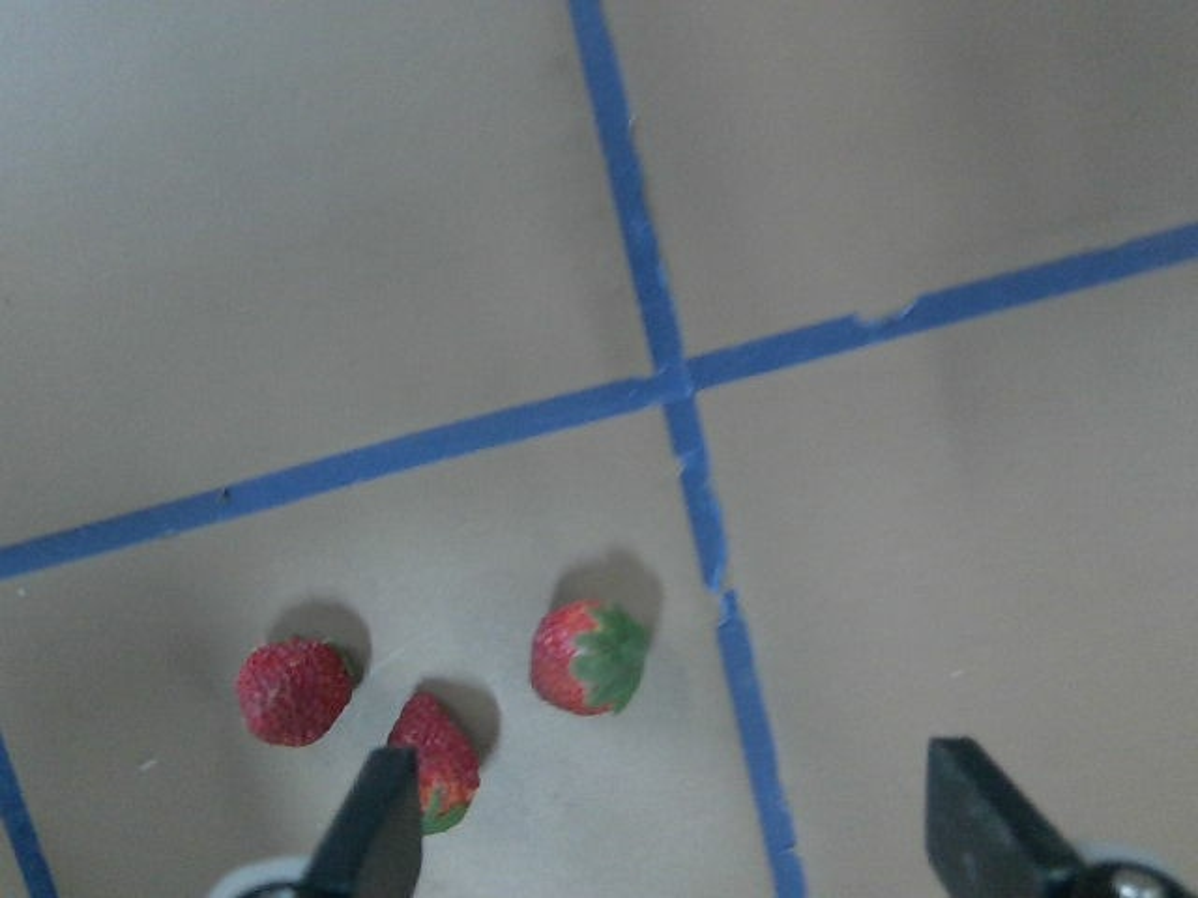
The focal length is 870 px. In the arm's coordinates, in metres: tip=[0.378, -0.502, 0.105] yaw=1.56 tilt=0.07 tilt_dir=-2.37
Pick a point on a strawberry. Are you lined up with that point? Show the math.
Strawberry: pixel (588, 646)
Where the gripper would land: (663, 627)
Gap right in the picture ≈ -0.020 m
Gap up in the picture ≈ 0.003 m
Picture right, in the arm's axes = (cos(yaw), sin(yaw)) = (cos(1.56), sin(1.56)) = (0.011, 1.000)
Picture up, in the arm's axes = (-sin(yaw), cos(yaw)) = (-1.000, 0.011)
Move = gap right × picture right + gap up × picture up = -0.020 × (0.011, 1.000) + 0.003 × (-1.000, 0.011) = (-0.003, -0.020) m
New position = tip + move = (0.378, -0.502) + (-0.003, -0.020) = (0.375, -0.522) m
Distance to move = √((-0.003)² + (-0.020)²) = 0.02022 m
Lined up (within 0.02 m)? 0.02022 ≥ 0.02, so no
